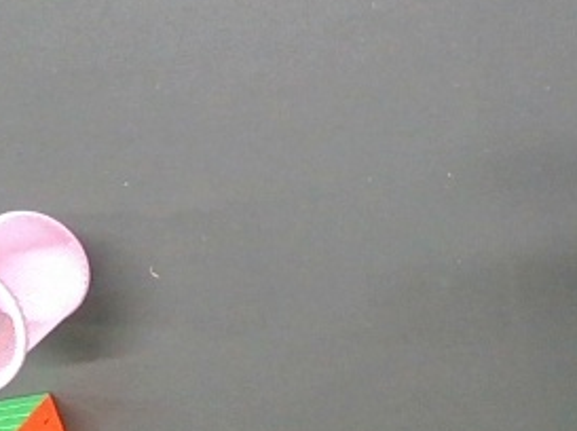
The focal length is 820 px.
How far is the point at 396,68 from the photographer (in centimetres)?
49.1

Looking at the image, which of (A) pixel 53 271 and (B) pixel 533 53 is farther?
(A) pixel 53 271

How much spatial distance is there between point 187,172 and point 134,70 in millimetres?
71

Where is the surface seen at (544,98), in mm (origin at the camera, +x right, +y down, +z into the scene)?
(154, -71, 479)

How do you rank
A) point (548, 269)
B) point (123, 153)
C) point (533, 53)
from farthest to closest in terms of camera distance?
point (123, 153), point (548, 269), point (533, 53)

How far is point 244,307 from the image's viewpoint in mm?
561

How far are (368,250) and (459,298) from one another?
68 millimetres

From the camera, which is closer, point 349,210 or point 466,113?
point 466,113

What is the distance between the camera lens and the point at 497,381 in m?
0.541

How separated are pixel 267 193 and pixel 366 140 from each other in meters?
0.074

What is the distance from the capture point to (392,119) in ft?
1.646

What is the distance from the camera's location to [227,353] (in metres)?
0.575

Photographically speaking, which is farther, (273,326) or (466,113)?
(273,326)

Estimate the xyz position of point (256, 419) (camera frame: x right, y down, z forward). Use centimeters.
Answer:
(-2.1, 14.4, 58.7)

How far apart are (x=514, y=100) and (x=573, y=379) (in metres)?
0.193

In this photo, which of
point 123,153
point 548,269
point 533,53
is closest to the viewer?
point 533,53

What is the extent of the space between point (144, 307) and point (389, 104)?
0.220 metres

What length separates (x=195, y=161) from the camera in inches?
21.09

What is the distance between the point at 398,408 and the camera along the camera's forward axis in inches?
22.16

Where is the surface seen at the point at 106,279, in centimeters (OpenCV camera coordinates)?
(-12.2, 4.3, 57.5)

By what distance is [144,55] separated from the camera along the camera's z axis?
1.707 feet

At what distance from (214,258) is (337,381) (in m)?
0.119

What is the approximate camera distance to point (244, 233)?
0.545 meters
